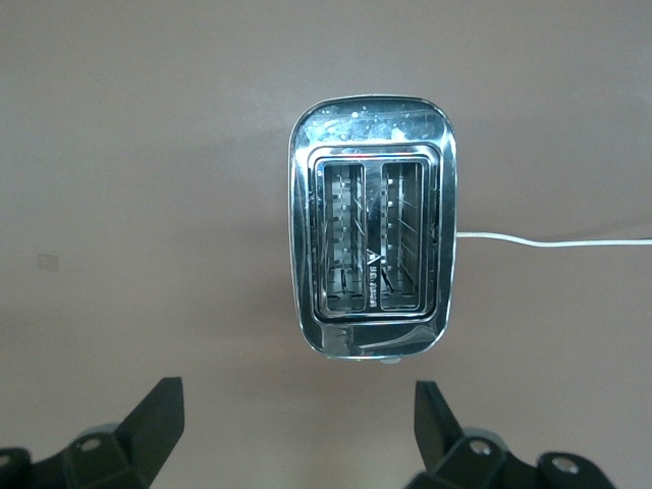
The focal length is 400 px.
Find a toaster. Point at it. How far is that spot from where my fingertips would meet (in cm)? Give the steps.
Where the fingertips would meet: pixel (302, 389), depth ≈ 16.4 cm
Toaster: pixel (373, 246), depth ≈ 36.9 cm
Ahead = object depth − fingertip depth = 36.9 − 16.4 = 20.5 cm
Right of the fingertips ≈ 5.3 cm
Down from the fingertips ≈ -6.0 cm
Straight-line distance = √(ahead² + right² + down²) = √(20.5² + 5.3² + (-6.0)²) = 22.0 cm
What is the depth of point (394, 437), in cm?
61.5
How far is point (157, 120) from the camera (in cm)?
52.0
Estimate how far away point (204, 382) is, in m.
0.595
